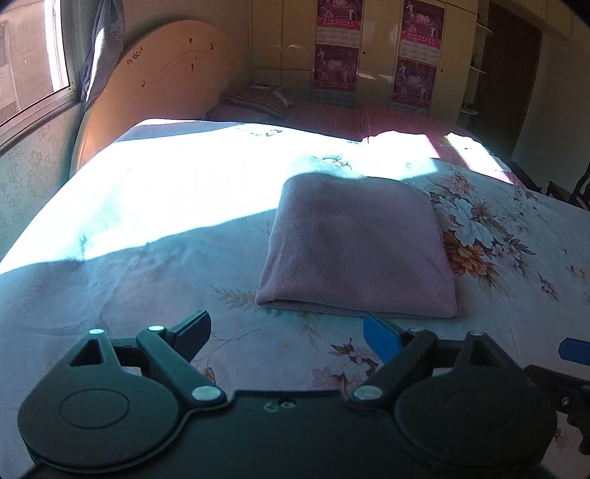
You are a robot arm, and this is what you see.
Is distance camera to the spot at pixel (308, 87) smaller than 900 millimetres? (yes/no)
No.
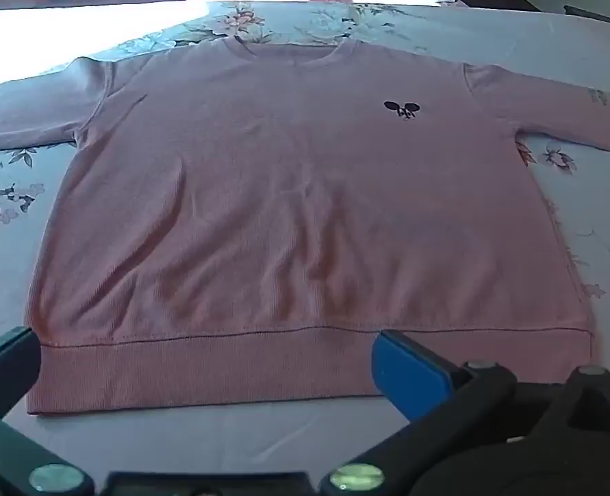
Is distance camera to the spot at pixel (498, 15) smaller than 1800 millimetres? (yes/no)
Yes.
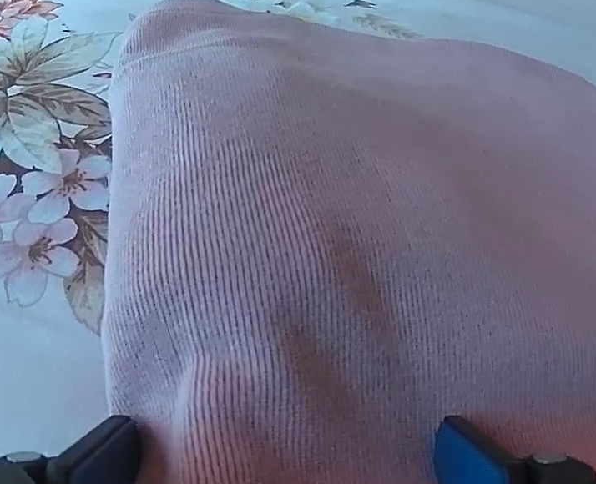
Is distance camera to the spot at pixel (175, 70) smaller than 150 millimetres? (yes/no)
No.
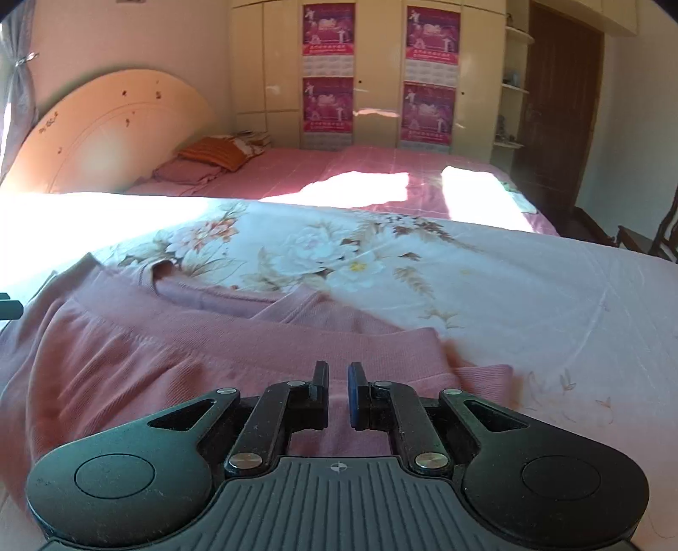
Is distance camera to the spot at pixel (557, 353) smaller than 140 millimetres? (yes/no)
No.
